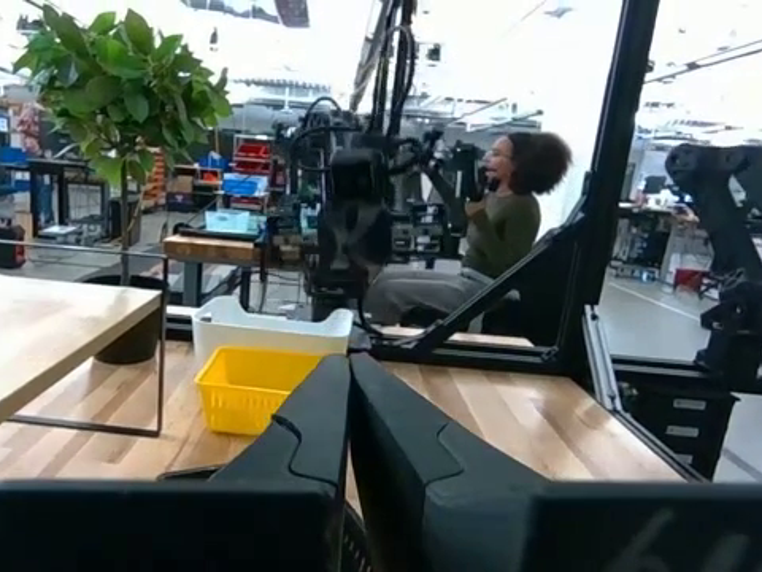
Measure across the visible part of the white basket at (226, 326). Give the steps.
True span ≈ 21.4 cm
Edges: (194, 333), (353, 317)
Span in the image = √((353 − 194)² + (333 − 317)²) = 160 px
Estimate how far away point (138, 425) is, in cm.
52.8
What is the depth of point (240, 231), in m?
1.99
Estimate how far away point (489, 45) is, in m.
4.09
